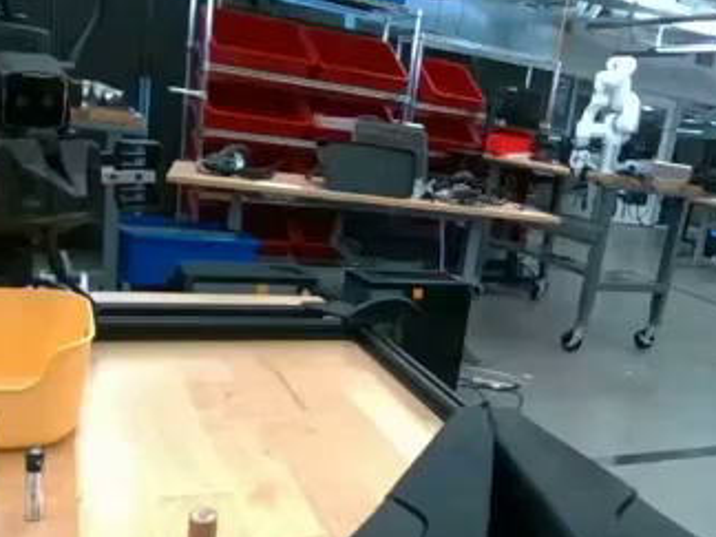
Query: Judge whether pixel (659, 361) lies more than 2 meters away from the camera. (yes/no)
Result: yes
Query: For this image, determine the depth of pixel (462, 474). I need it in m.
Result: 0.08 meters
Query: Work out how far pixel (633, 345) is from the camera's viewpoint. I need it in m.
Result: 3.60 meters
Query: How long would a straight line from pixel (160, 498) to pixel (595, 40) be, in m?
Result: 5.00 meters
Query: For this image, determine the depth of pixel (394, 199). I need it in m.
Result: 2.86 meters
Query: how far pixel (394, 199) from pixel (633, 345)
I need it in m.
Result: 1.63 meters
